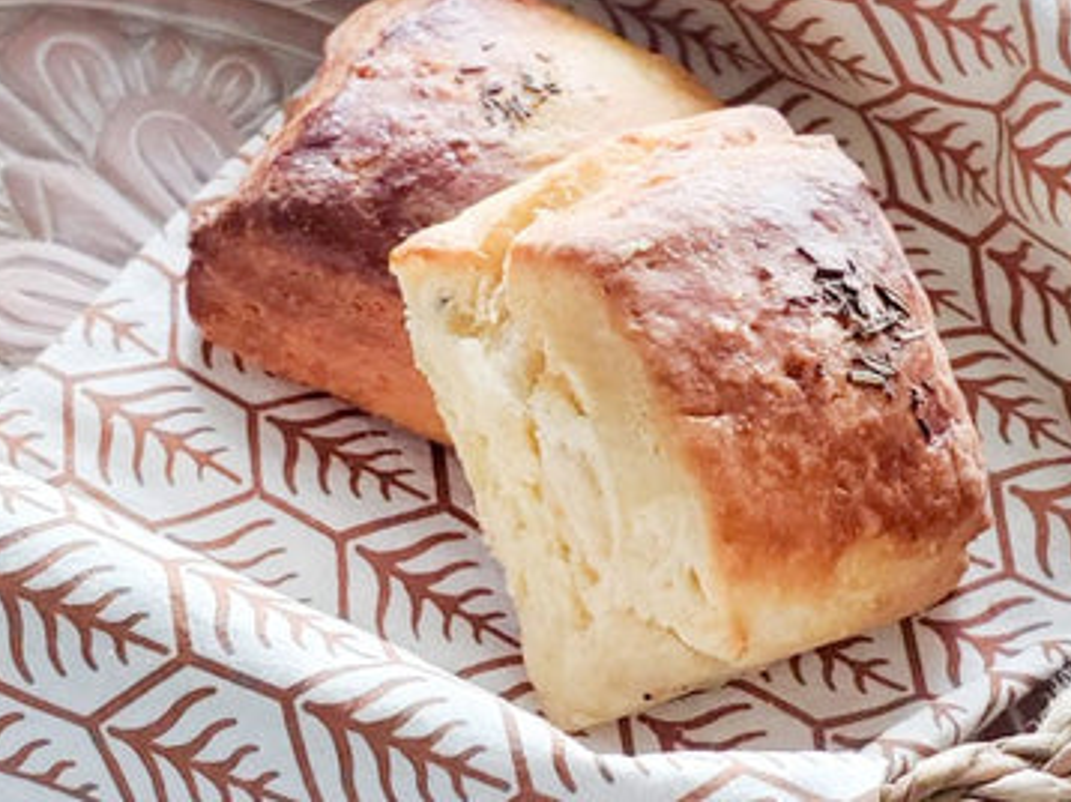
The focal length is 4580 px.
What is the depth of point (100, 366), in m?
0.843
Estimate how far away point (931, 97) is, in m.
0.834
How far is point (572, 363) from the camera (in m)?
0.774
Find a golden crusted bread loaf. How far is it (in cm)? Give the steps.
Position in the image: (692, 408)
Edge pixels: (584, 151), (800, 647)
Apparent size = √((800 − 584)² + (647 − 151)²) = 541 px
Actual size ≈ 9.2 cm
Distance = focal length × actual size / apparent size = 4580 × 9.2 / 541 = 77.9 cm
